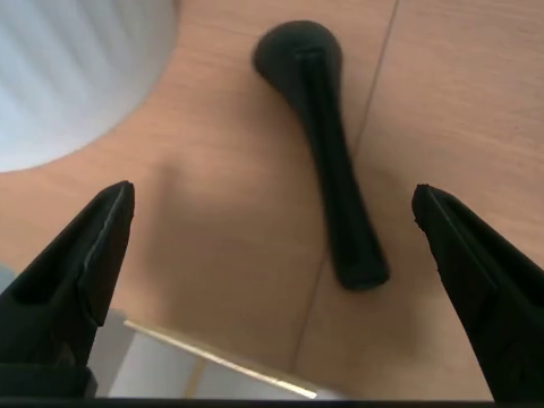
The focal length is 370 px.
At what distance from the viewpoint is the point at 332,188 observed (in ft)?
0.632

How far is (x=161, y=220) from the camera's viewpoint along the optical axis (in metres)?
0.193

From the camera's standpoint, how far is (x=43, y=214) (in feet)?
0.632

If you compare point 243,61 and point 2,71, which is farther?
point 243,61

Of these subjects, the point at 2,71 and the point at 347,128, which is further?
the point at 347,128

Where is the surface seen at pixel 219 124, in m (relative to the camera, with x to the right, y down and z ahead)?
(-0.031, -0.047, 0.216)

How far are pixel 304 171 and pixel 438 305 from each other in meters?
0.092

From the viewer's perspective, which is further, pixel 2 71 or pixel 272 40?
pixel 272 40

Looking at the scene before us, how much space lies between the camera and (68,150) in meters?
0.206

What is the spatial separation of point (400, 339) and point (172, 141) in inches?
6.21

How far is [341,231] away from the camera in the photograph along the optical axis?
0.185 meters

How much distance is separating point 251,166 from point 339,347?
10.2 cm

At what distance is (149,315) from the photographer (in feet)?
0.579

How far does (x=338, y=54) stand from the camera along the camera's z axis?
0.757 feet

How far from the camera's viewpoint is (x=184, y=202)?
197mm

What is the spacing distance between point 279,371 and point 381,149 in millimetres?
130

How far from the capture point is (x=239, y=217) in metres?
0.194

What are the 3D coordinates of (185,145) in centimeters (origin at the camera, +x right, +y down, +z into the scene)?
(-5.0, -3.4, 21.2)

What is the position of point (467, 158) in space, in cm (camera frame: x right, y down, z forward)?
(10.6, -2.5, 20.9)

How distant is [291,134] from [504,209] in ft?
0.386

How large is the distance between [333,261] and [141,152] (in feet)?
0.404
